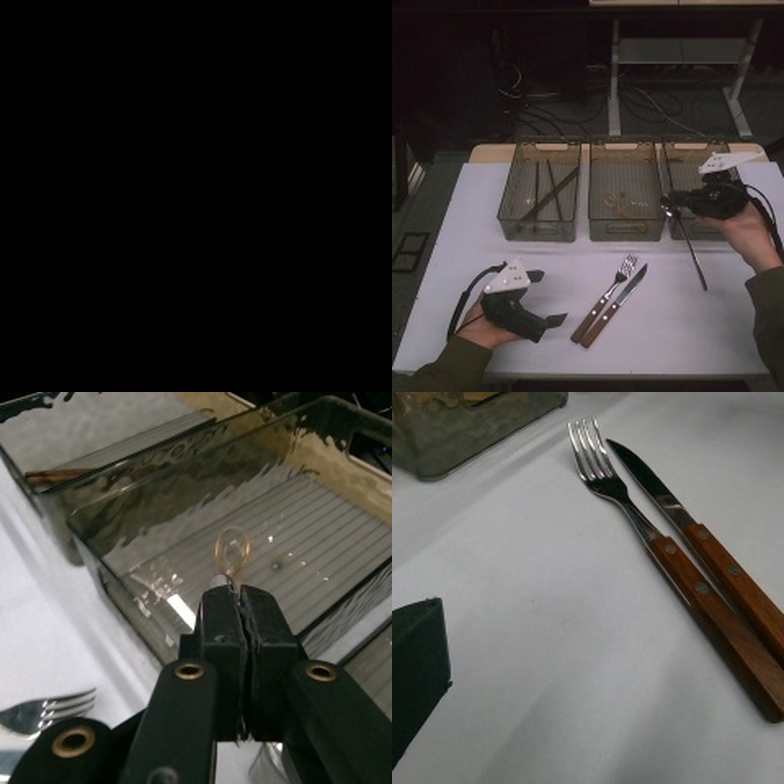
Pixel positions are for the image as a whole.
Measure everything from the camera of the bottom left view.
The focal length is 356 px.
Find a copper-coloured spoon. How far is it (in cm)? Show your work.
Pixel: (232, 546)
Endpoints: (216, 544), (247, 559)
Size in pixels = √((247 - 216)² + (559 - 544)²) = 34 px
True size ≈ 3.1 cm
Distance = focal length × true size / size in pixels = 356 × 3.1 / 34 = 32.5 cm
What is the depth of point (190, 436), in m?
0.28
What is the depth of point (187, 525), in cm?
30.7
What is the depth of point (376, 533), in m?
0.31
